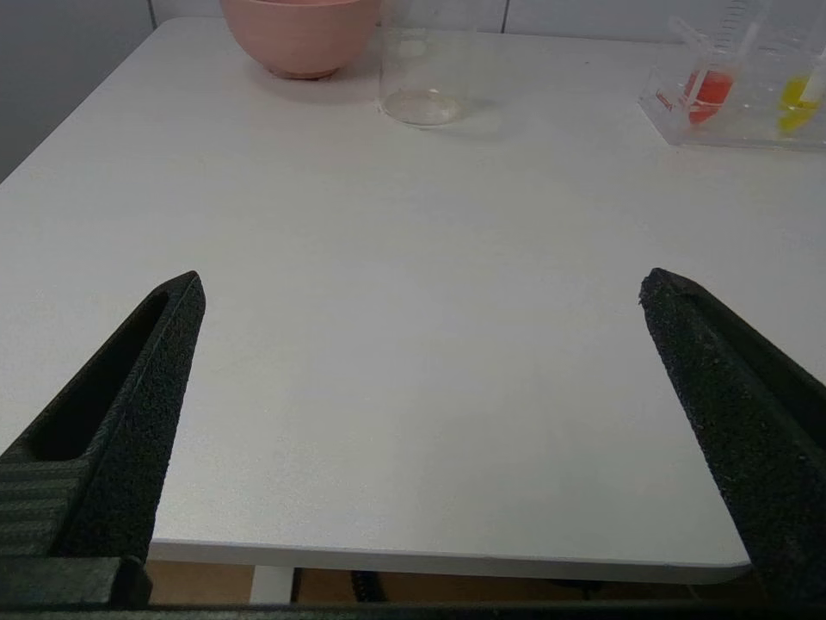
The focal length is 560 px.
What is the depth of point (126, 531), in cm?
8.0
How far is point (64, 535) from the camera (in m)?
0.065
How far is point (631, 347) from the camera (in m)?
0.290
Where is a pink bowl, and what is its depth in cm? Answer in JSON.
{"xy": [305, 37], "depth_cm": 45.8}
